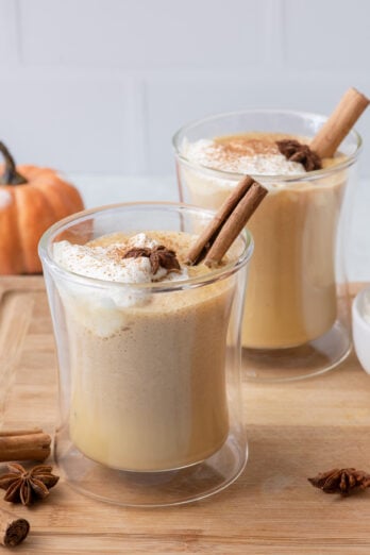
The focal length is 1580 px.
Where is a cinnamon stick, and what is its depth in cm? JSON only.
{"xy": [217, 222], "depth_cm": 64.4}
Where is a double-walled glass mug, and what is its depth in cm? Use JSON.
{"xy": [148, 367], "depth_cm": 62.0}
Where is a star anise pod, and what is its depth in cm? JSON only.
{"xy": [156, 257], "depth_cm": 61.4}
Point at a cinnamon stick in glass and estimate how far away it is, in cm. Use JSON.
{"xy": [228, 222], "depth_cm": 63.9}
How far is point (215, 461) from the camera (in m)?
0.669
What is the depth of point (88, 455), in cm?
65.2
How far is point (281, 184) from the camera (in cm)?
70.8
